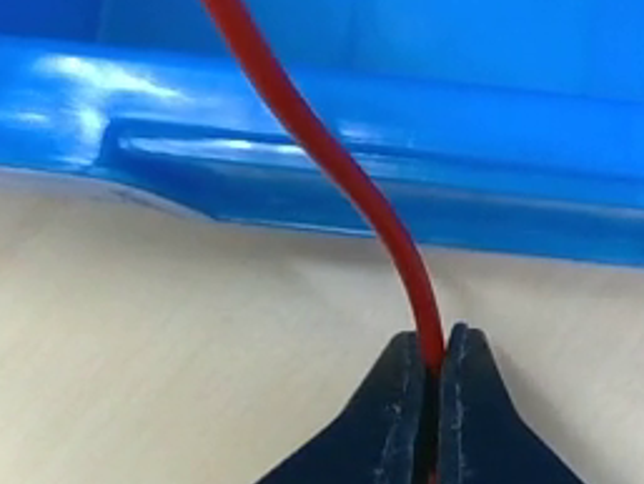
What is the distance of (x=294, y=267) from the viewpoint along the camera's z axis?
168 mm

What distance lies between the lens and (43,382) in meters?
0.17

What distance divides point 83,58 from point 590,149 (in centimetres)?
5.8

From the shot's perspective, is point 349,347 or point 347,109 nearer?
point 347,109

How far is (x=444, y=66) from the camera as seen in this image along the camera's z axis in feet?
0.55

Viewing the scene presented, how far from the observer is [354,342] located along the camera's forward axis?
165mm

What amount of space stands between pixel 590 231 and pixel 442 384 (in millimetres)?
27

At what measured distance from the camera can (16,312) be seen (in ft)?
0.57

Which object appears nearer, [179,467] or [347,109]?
[347,109]

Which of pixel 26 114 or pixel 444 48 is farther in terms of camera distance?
pixel 444 48

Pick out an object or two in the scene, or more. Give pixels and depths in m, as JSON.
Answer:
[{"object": "blue bin", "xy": [424, 159], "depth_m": 0.108}]

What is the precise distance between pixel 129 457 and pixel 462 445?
0.284 ft

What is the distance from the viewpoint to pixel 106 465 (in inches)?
6.67

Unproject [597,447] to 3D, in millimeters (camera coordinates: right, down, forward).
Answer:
(45, 33, 156)

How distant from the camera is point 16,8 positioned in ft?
0.48

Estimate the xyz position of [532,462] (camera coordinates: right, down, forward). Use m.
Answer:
(0.020, 0.021, 0.091)

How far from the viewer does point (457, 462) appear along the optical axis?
3.64 inches
